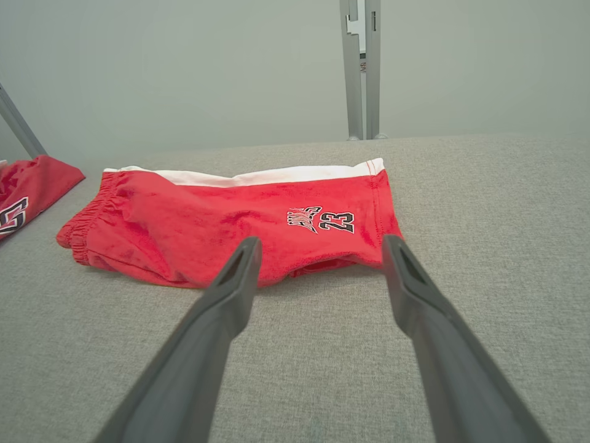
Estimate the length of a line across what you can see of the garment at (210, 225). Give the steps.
True size ~ 31.8 cm
Edges: (60, 230), (396, 220)
Size in pixels = sqrt((396 - 60)**2 + (230 - 220)**2) = 336 px
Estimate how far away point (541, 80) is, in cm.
64.1
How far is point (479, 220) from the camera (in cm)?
27.5
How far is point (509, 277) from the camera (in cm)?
22.5
